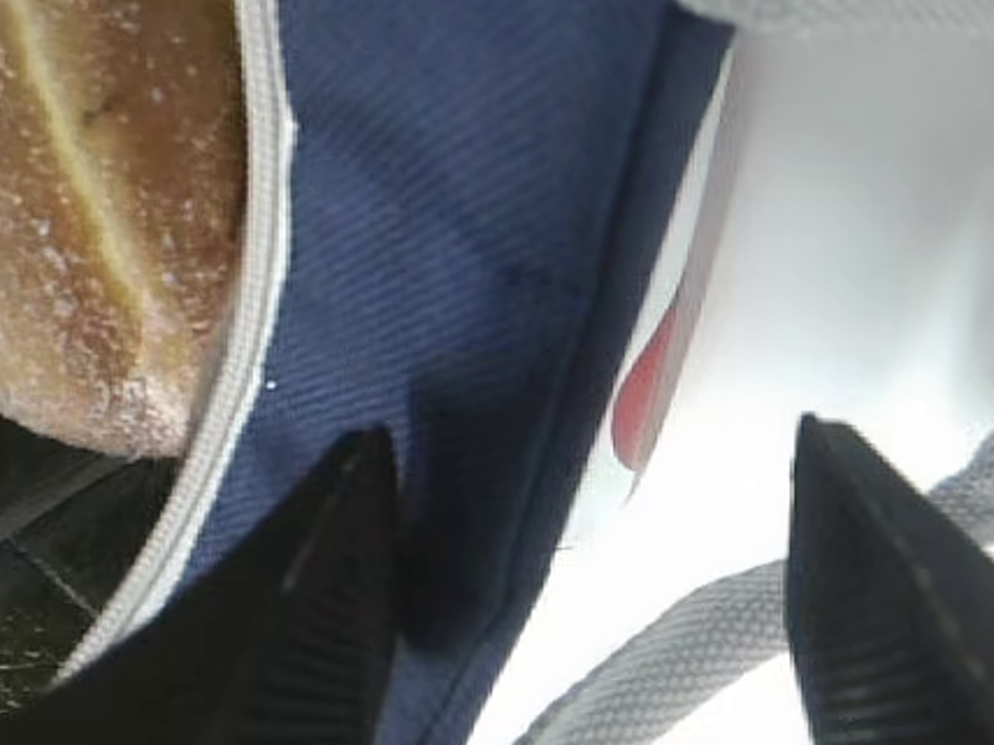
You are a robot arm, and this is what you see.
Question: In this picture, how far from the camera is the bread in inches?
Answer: 6.1 inches

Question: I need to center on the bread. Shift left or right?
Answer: left

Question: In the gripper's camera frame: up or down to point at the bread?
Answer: up

